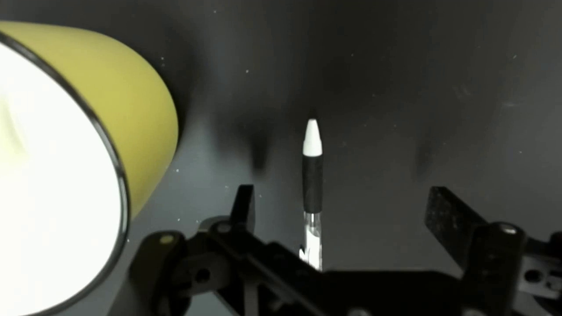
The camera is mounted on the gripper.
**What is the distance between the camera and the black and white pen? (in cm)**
20.6 cm

